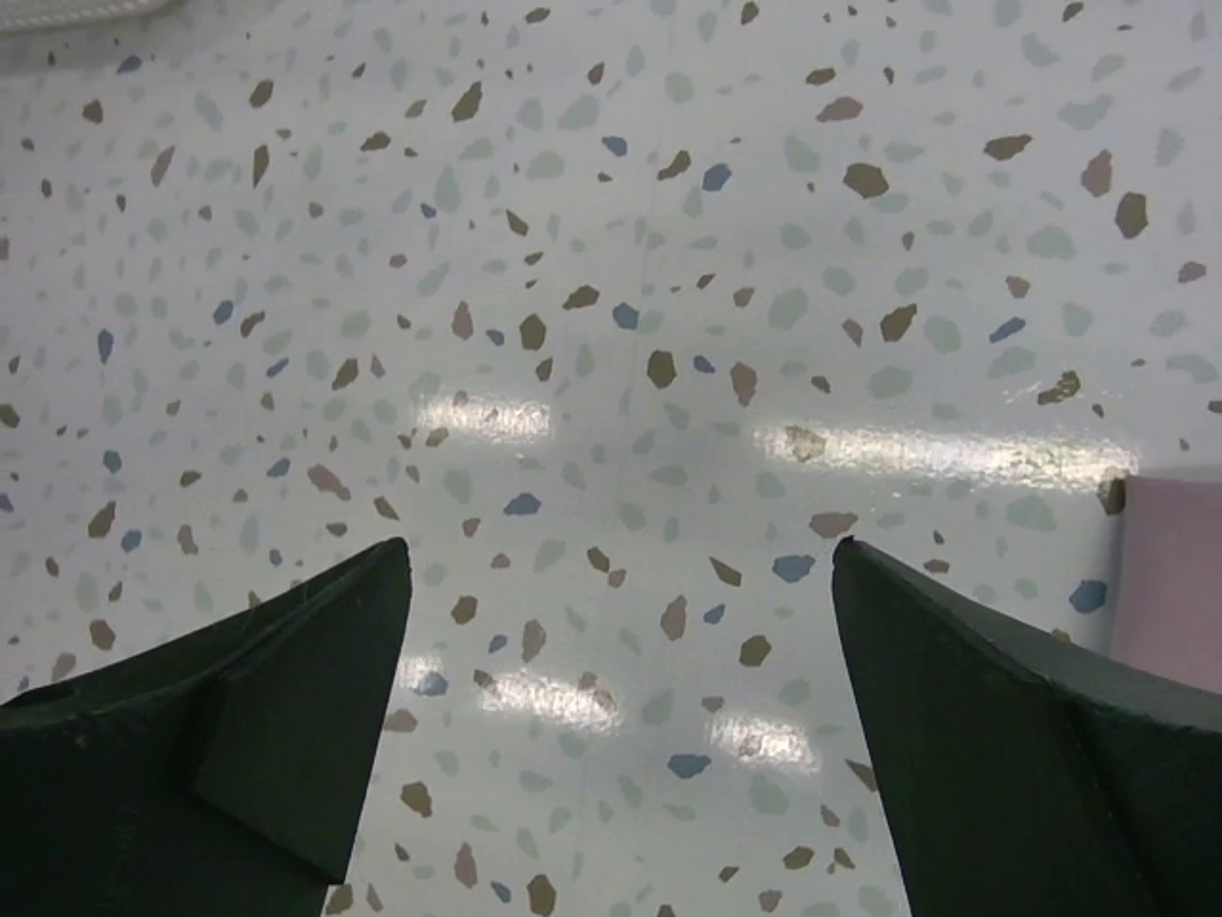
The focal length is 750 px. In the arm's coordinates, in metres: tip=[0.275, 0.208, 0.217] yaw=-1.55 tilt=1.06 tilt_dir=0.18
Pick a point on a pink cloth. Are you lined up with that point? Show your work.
Pink cloth: at (1169, 610)
Going straight down, the gripper lands at: (748, 576)
Offset right in the picture ≈ 0.158 m
Offset up in the picture ≈ -0.014 m
Picture right, in the arm's axes = (cos(yaw), sin(yaw)) = (cos(-1.55), sin(-1.55)) = (0.021, -1.000)
Picture up, in the arm's axes = (-sin(yaw), cos(yaw)) = (1.000, 0.021)
Move = offset right · picture right + offset up · picture up = 0.158 · (0.021, -1.000) + (-0.014) · (1.000, 0.021) = (-0.011, -0.158) m
New position = tip + move = (0.275, 0.208) + (-0.011, -0.158) = (0.264, 0.050) m
Distance to move = √((-0.011)² + (-0.158)²) = 0.158 m
Lined up (within 0.02 m)? 0.158 ≥ 0.02, so no
